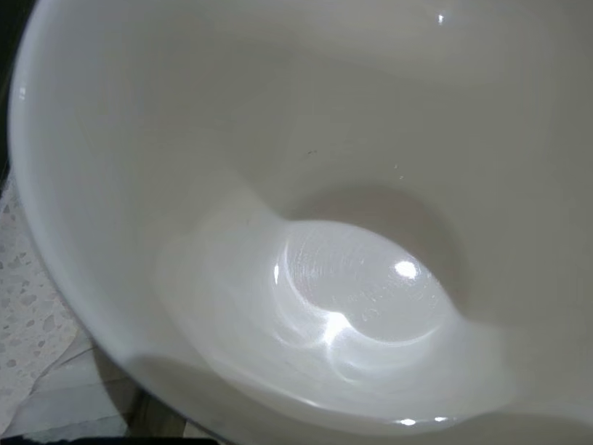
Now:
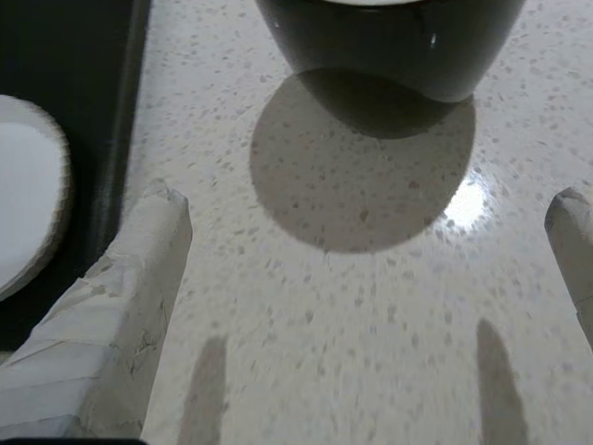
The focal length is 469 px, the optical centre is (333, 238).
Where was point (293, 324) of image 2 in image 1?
out of view
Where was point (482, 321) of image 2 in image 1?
out of view
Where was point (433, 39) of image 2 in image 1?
moved
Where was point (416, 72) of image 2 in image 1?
moved
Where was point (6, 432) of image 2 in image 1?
on the gripper
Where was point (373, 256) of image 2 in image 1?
out of view
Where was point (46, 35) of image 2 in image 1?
out of view
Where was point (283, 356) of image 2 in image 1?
out of view
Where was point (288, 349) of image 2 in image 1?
out of view
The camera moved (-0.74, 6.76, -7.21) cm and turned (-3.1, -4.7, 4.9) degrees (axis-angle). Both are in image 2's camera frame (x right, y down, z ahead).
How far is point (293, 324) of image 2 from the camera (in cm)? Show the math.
Match in image 1: out of view, so can't triangulate
Depth ~ 18.8 cm
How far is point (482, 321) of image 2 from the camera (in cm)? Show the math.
Match in image 1: out of view, so can't triangulate
Depth ~ 17.7 cm
